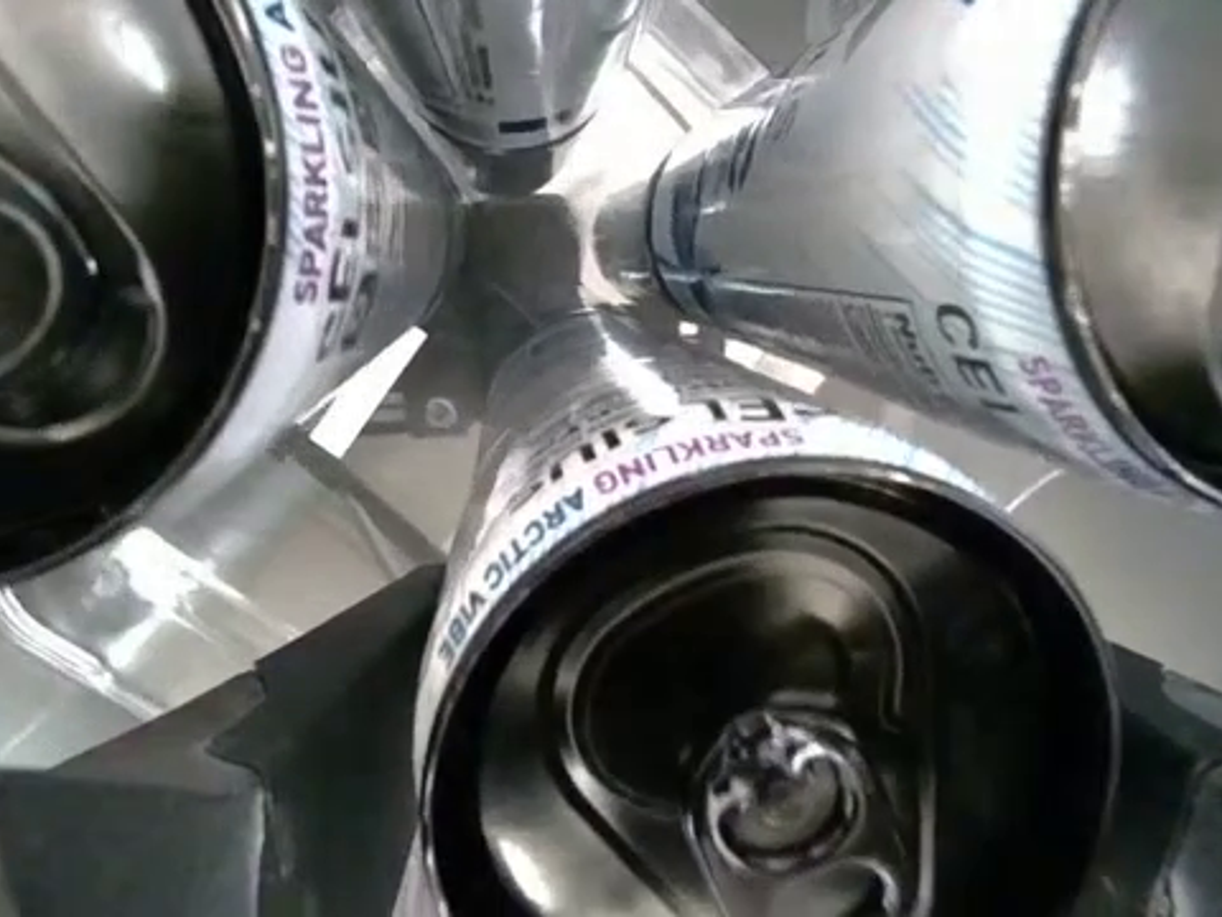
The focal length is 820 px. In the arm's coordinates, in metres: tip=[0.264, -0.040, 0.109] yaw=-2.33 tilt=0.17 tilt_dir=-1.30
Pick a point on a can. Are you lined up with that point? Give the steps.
Can: pixel (757, 632)
Where the gripper would land: (684, 599)
Error right in the image ≈ -0.003 m
Error up in the image ≈ 0.015 m (as if seen from straight overhead; perspective puts the point's pixel below the landing spot)
Image right, in the arm's axes = (cos(yaw), sin(yaw)) = (cos(-2.33), sin(-2.33)) = (-0.688, -0.725)
Image up, in the arm's axes = (-sin(yaw), cos(yaw)) = (0.725, -0.688)
Move = error right * image right + error up * image up = -0.003 * (-0.688, -0.725) + 0.015 * (0.725, -0.688) = (0.013, -0.008) m
Goal = tip + move = (0.264, -0.040) + (0.013, -0.008) = (0.277, -0.048) m
Distance to move = sqrt(0.013^2 + (-0.008)^2) = 0.015 m
Lined up (within 0.02 m)? 0.015 < 0.02, so yes
